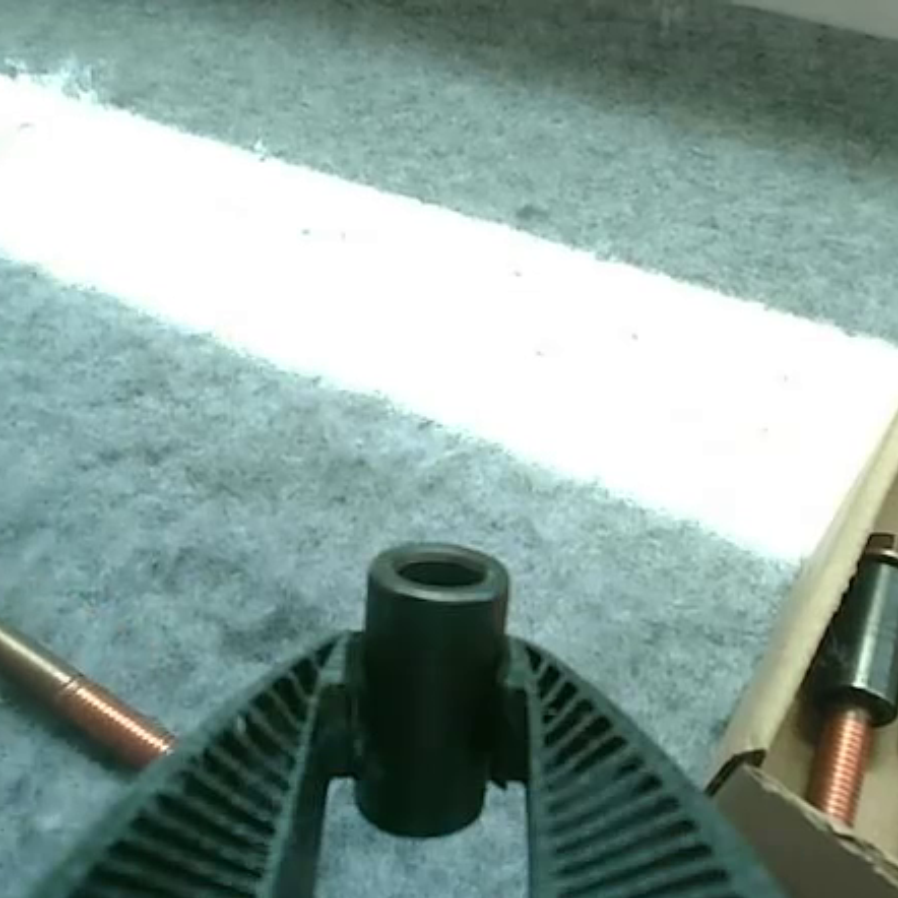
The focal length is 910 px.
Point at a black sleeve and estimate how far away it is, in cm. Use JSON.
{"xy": [437, 612], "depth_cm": 11.9}
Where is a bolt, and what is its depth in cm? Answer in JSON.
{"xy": [39, 659], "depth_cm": 20.2}
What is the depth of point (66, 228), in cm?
29.6
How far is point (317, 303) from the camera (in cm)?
28.0
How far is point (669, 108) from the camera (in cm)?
35.1
